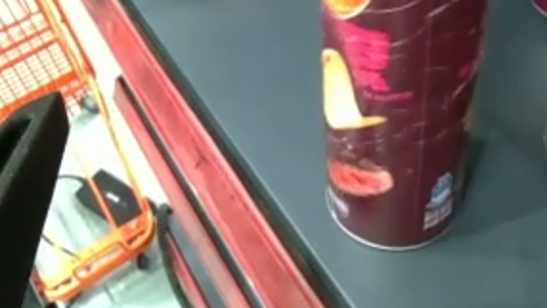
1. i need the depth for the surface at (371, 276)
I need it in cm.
29.9 cm
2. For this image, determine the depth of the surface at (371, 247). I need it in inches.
12.2 in
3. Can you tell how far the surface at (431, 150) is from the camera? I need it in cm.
24.7 cm
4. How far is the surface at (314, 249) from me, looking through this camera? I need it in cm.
31.3 cm
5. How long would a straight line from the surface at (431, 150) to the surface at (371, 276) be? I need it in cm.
8.1 cm
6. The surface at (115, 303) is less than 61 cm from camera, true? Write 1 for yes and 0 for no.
0
